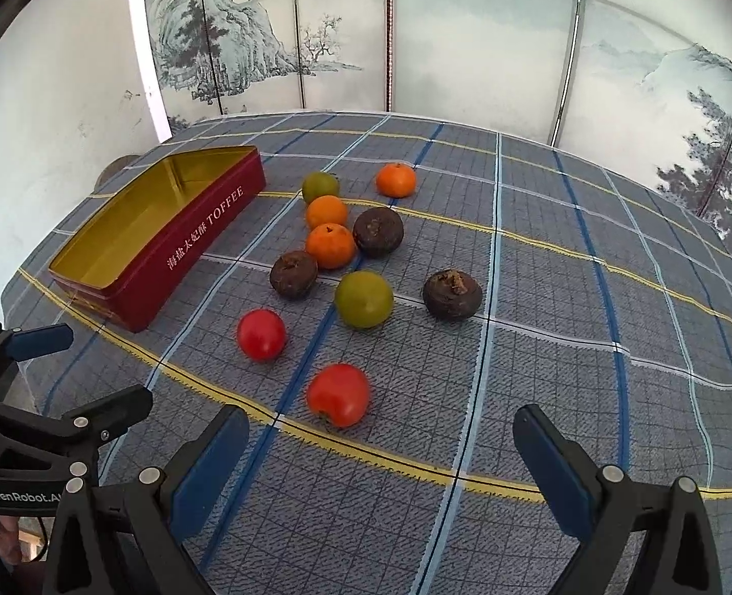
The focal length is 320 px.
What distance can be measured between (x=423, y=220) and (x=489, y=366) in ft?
0.51

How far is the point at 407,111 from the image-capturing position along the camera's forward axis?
820mm

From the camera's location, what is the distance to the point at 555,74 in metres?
0.56

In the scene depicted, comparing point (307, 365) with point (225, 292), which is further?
point (225, 292)

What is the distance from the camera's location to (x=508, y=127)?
2.395ft

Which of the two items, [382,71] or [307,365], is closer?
[307,365]

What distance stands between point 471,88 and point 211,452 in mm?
938

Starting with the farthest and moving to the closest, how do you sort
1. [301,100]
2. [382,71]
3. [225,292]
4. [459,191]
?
[301,100] → [382,71] → [459,191] → [225,292]

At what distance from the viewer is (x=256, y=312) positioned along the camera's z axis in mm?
185

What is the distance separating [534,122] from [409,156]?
58.3 cm

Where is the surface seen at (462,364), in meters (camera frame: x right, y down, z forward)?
(0.059, 0.040, 0.183)

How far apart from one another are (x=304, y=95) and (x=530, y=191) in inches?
43.86

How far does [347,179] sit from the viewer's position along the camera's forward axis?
1.126 ft

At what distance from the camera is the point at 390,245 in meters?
0.23

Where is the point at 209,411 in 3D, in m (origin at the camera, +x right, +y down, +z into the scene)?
(-0.095, 0.067, 0.164)

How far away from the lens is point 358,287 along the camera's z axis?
7.36 inches

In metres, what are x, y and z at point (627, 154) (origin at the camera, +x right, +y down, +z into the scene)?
(0.689, -0.401, 0.558)

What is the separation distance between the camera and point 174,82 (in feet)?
3.80

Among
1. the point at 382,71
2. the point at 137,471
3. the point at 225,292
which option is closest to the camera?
the point at 137,471

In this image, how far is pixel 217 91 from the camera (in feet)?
3.82

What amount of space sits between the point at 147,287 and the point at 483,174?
0.38 metres

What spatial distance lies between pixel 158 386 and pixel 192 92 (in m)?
1.70

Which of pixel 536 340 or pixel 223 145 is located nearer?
pixel 536 340
